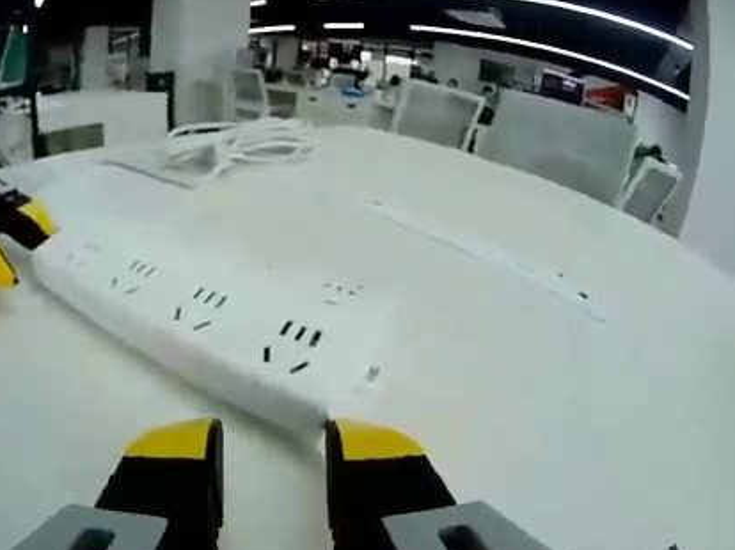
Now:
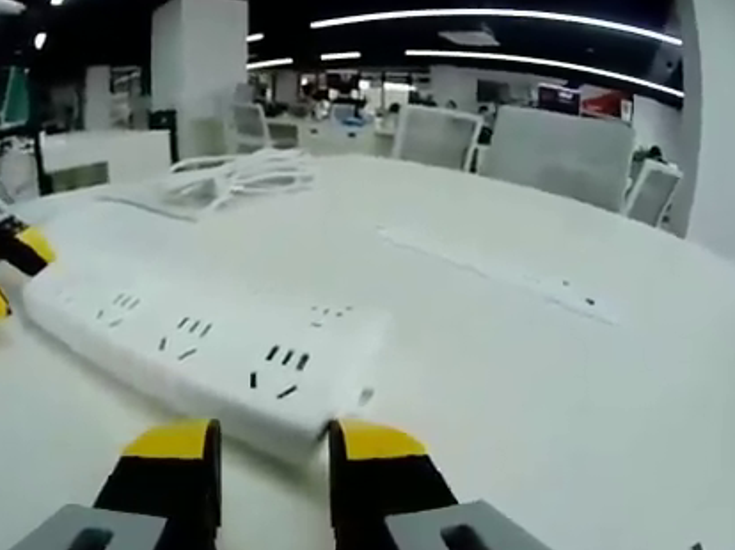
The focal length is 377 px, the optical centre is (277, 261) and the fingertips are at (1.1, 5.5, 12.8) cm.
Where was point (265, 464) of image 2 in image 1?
[275, 436]
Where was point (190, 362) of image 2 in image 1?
[205, 333]
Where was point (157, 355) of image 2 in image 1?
[171, 325]
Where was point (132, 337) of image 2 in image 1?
[146, 306]
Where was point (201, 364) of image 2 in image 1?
[215, 336]
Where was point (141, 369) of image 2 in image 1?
[154, 339]
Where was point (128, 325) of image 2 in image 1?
[143, 293]
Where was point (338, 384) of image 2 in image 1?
[349, 361]
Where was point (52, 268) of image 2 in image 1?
[56, 238]
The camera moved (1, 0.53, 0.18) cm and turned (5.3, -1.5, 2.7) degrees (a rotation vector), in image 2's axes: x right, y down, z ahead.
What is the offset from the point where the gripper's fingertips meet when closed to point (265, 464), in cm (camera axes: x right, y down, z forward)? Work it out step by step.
In image 1: (275, 436)
Lens distortion: large, but it mostly cancels out here
Corrected for the turn = (275, 436) rotated by (-5.3, 1.5, -2.7) degrees = (295, 480)
Disparity in x = 295 - 265 = 30 px
Pixels from centre = 295 - 277 = 18 px
Depth = (focal length × move right - pixels from centre × move ahead) / disparity = (377 × 1 - 18 × 0.18) / 30 = (377 - 3.24) / 30 = 373.76 / 30 = 12.5 cm
Right of the camera ≈ -0.5 cm
Down from the camera ≈ 7.5 cm
Offset = (right, down, depth) - fingertips = (-0.5, 7.5, 12.5) - (1.1, 5.5, 12.8) = (-1.6, 2.0, -0.3) cm
Between the fingers? no
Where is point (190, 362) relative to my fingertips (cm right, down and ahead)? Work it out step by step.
In image 1: (205, 333)
Lens distortion: small
Corrected for the turn = (205, 333) rotated by (-5.3, 1.5, -2.7) degrees = (218, 373)
Disparity in x = 218 - 190 = 28 px
Pixels from centre = 218 - 277 = -59 px
Depth = (focal length × move right - pixels from centre × move ahead) / disparity = (377 × 1 - (-59) × 0.18) / 28 = (377 - (-10.62)) / 28 = 387.62 / 28 = 13.8 cm
Right of the camera ≈ -3.3 cm
Down from the camera ≈ 3.9 cm
Offset = (right, down, depth) - fingertips = (-3.3, 3.9, 13.8) - (1.1, 5.5, 12.8) = (-4.4, -1.6, 1.0) cm
Between the fingers? maybe
